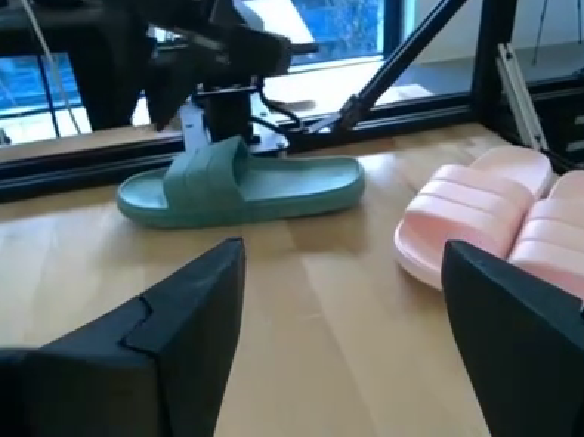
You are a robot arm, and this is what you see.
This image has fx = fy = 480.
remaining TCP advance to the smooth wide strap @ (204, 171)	36 cm
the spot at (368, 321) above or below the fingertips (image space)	below
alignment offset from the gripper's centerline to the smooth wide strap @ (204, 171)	11 cm to the left, 11 cm down
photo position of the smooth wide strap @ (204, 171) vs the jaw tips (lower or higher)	higher
